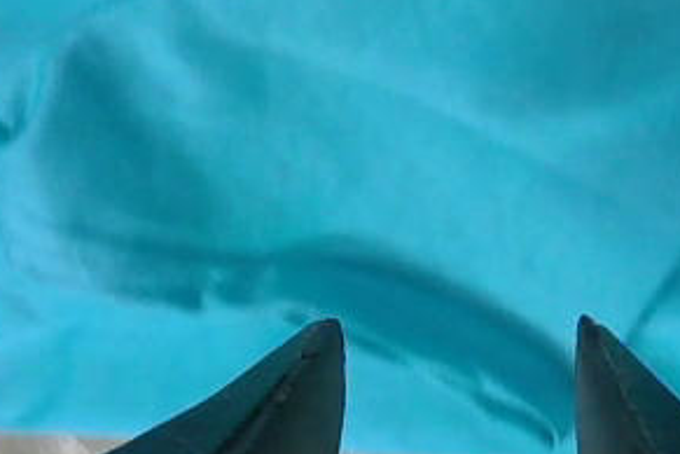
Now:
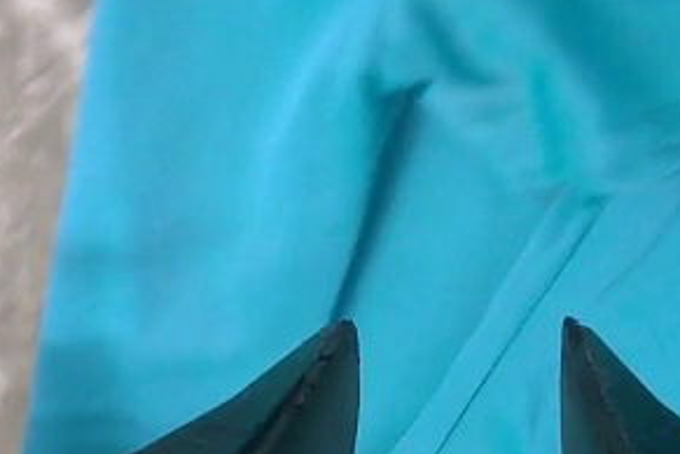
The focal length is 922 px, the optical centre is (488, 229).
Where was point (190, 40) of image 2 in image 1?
out of view
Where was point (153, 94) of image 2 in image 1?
out of view
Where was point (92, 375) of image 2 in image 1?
out of view
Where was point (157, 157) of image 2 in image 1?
out of view
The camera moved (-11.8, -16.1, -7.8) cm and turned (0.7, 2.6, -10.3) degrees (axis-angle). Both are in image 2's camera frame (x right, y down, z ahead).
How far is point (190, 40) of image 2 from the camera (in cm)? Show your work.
Match in image 1: out of view, so can't triangulate
Depth by eye ≈ 25.8 cm
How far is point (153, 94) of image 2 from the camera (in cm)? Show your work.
Match in image 1: out of view, so can't triangulate
Depth by eye ≈ 27.3 cm
